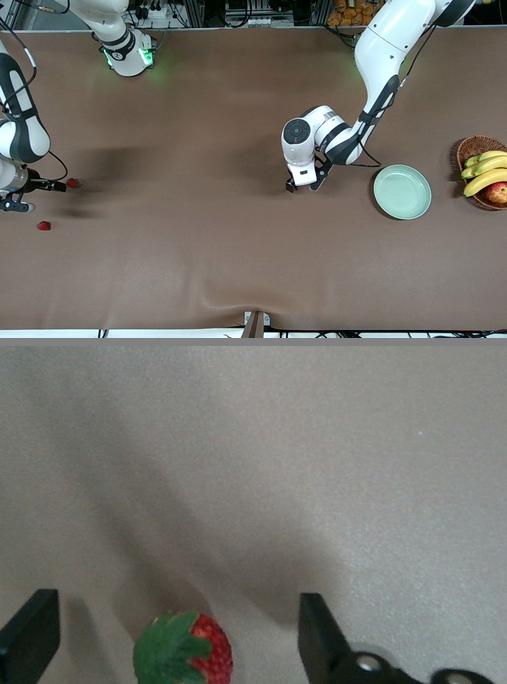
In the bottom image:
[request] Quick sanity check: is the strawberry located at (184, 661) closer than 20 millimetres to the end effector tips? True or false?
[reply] false
